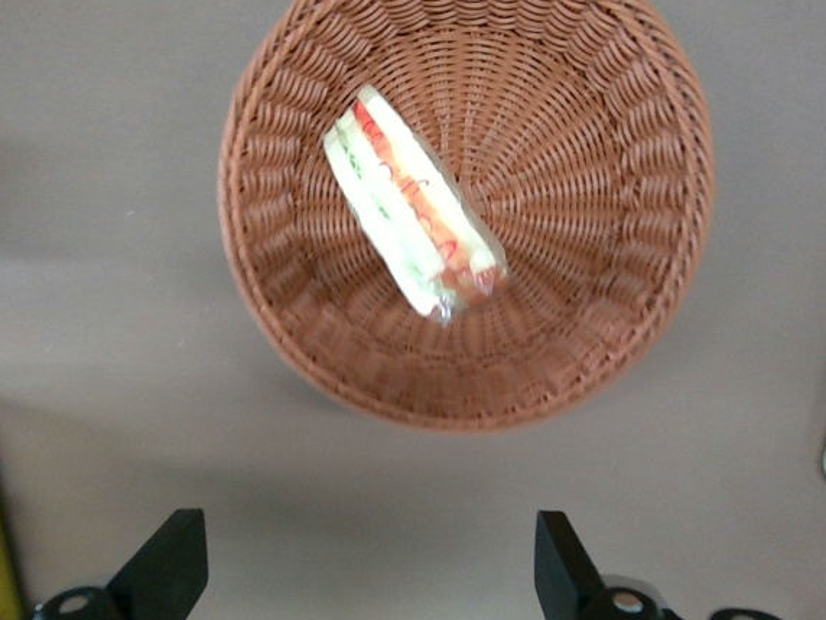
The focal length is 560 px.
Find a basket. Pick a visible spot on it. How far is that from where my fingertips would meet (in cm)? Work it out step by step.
Where the fingertips would meet: pixel (375, 518), depth ≈ 16.3 cm
Basket: pixel (600, 172), depth ≈ 36.1 cm
Ahead = object depth − fingertip depth = 36.1 − 16.3 = 19.8 cm
Right of the fingertips ≈ 13.0 cm
Down from the fingertips ≈ -16.0 cm
Straight-line distance = √(ahead² + right² + down²) = √(19.8² + 13.0² + (-16.0)²) = 28.6 cm
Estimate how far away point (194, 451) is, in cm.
45.4
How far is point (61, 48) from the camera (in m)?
0.36
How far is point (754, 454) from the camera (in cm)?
44.0
